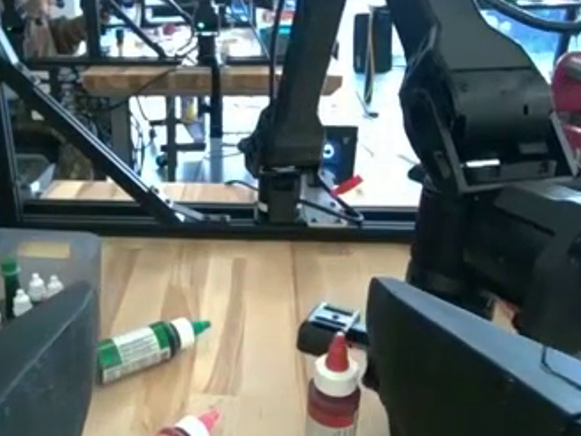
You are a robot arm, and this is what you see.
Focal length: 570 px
Guess how far point x=348, y=230 is from the lens. I need it in cm. Just the number.
=> 74.6
How far into the scene is point x=202, y=62, counting from the camera? I need it in cm. Just the number.
=> 170.1
What's the distance from my viewpoint to point x=110, y=269? I need it in cm. Just the number.
=> 65.5
Depth of point x=71, y=270 from the viewer? I need it in cm. Just the number.
=> 55.2
Camera distance of point x=133, y=318? I need it in cm. Just the number.
=> 57.1
Need depth of point x=4, y=304 from the camera. I need it in cm. Just the number.
=> 53.1
